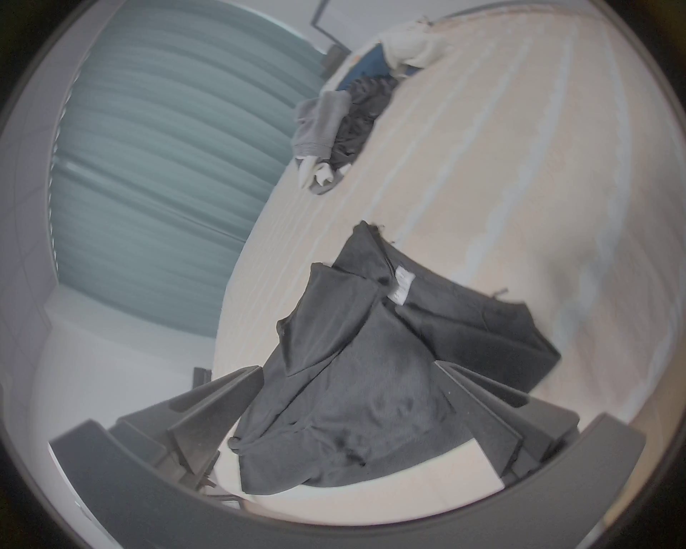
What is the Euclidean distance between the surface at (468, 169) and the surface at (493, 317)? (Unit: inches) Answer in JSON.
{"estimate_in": 5.2}

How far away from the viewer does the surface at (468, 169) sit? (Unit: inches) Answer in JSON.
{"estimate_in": 5.4}

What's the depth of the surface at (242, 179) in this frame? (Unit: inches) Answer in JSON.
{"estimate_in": 51.0}

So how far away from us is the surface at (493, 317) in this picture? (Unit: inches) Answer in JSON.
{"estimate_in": 3.7}

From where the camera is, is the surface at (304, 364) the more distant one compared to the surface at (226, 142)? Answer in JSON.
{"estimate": false}

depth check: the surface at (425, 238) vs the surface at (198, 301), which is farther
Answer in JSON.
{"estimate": "surface at (198, 301)"}

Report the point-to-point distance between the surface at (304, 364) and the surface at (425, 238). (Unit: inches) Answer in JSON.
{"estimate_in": 7.4}

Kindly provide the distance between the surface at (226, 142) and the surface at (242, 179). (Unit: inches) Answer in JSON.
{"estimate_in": 12.9}

